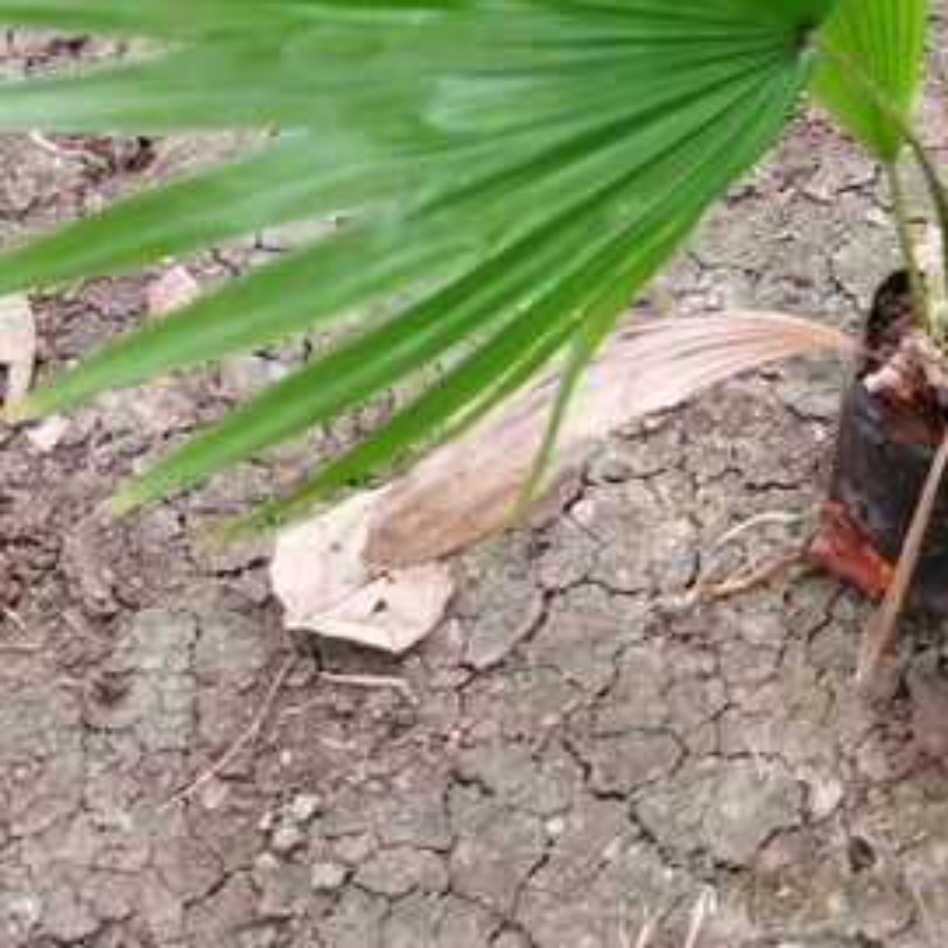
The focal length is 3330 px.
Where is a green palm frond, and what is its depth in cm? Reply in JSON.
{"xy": [883, 15], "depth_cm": 133.9}
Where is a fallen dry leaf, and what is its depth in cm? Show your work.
Location: (351, 582)
Edges: (278, 543), (435, 624)
Apparent span = √((435 - 278)² + (624 - 543)²) = 177 px
Physical span ≈ 7.9 cm
Distance from the camera = focal length × physical span / apparent span = 3330 × 7.9 / 177 = 148.6 cm
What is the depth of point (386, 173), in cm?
110.6
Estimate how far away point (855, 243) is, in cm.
164.5
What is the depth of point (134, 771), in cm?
143.9
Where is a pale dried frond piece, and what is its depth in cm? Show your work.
Location: (508, 474)
Edges: (285, 613), (781, 313)
Apparent span = √((781 - 285)² + (613 - 313)²) = 580 px
Physical span ≈ 23.4 cm
Distance from the camera = focal length × physical span / apparent span = 3330 × 23.4 / 580 = 134.3 cm
